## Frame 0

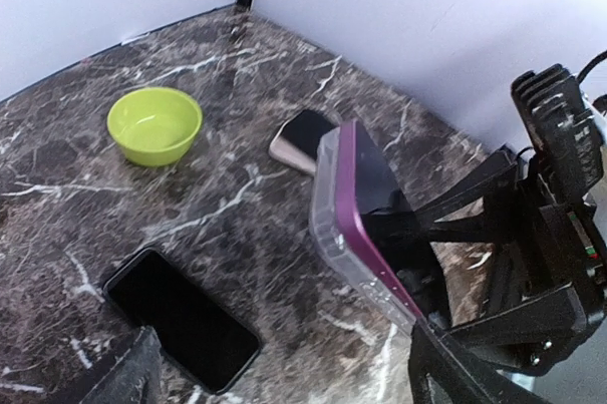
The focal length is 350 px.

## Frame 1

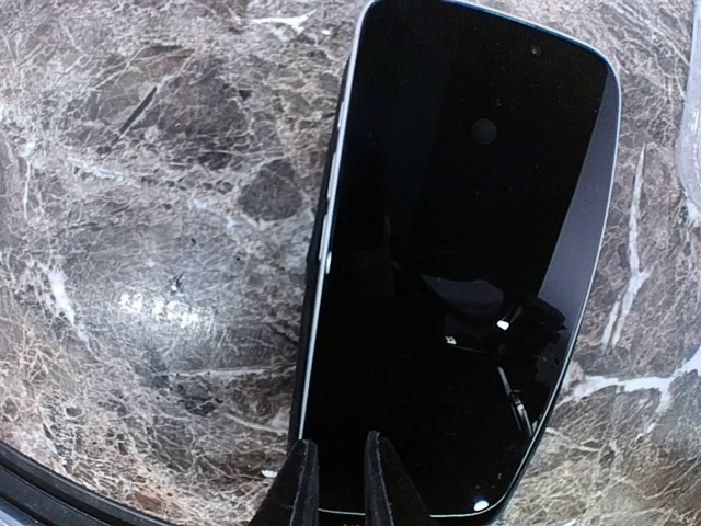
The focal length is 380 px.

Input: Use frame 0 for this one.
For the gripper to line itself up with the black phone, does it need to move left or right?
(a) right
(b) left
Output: b
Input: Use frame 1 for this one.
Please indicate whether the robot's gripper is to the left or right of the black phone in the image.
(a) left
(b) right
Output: a
